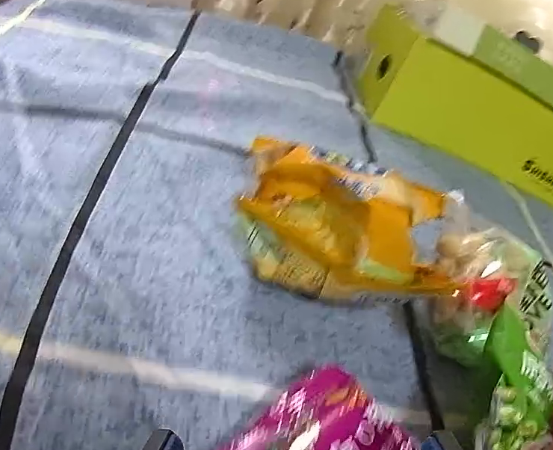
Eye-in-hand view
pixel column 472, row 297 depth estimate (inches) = 6.8
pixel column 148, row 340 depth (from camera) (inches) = 6.2
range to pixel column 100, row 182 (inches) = 8.4
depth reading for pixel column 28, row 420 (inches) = 4.7
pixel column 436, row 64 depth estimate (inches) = 14.0
